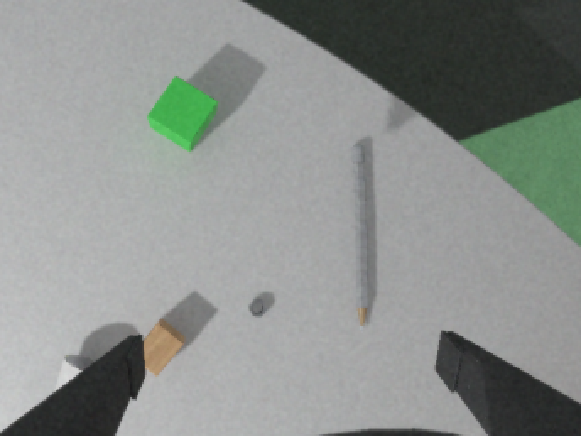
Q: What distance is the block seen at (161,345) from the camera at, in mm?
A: About 246 mm.
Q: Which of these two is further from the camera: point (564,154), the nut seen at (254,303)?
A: Point (564,154) is farther.
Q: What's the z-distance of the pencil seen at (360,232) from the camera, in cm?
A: The depth is 28.5 cm.
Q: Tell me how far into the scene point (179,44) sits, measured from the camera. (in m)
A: I'd estimate 0.274 m.
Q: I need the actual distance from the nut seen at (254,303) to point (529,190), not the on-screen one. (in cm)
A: Roughly 111.6 cm in a straight line.
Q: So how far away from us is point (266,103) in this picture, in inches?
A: Roughly 11.2 in from the viewpoint.
